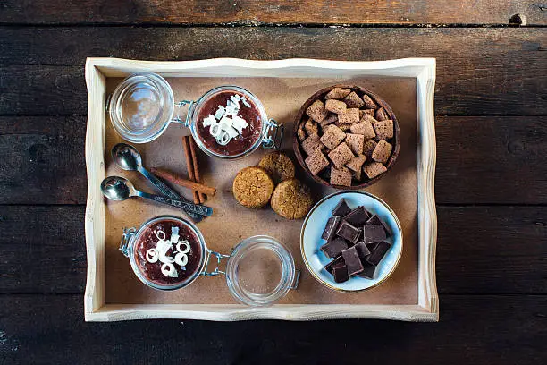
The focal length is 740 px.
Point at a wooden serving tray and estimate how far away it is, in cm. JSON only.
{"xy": [245, 222], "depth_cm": 86.0}
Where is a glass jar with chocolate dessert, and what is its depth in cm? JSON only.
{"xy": [193, 258], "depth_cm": 83.0}
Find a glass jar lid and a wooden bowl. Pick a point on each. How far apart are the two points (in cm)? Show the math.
Glass jar lid: at (141, 107), depth ~ 85.2 cm
Wooden bowl: at (321, 97), depth ~ 82.2 cm
Difference in the image plane ~ 20.6 cm
Depth difference = 85.2 - 82.2 = 3.0 cm
Distance = sqrt(difference in the image plane**2 + depth difference**2) = sqrt(20.6**2 + 3.0**2) = 20.8 cm
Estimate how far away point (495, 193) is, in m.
0.906
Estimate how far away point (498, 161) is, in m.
0.906
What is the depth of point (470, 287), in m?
0.909
